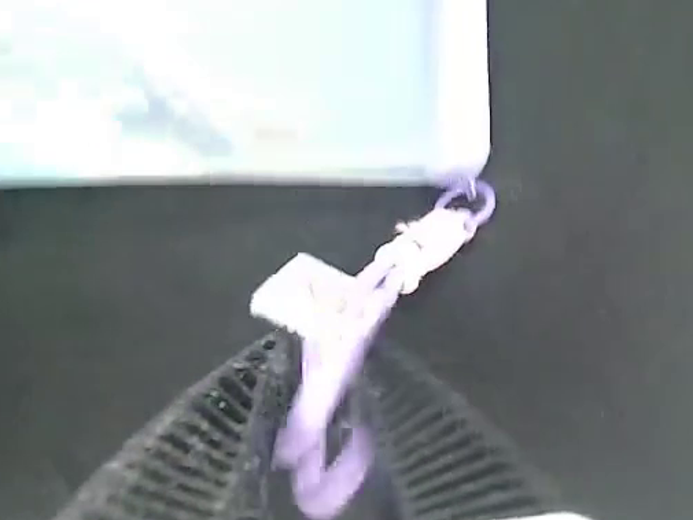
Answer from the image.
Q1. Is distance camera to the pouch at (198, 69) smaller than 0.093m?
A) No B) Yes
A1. A

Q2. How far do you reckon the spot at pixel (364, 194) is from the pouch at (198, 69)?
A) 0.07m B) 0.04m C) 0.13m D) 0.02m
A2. A

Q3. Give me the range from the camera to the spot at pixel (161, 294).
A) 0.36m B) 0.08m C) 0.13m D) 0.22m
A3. D

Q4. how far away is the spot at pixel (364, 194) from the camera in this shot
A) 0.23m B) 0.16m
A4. A

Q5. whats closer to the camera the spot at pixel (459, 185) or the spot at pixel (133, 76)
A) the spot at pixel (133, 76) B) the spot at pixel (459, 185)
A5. A

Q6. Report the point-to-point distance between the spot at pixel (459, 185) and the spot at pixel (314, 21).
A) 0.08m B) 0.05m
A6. A

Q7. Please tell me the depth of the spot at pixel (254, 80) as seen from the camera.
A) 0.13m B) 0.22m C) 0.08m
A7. B

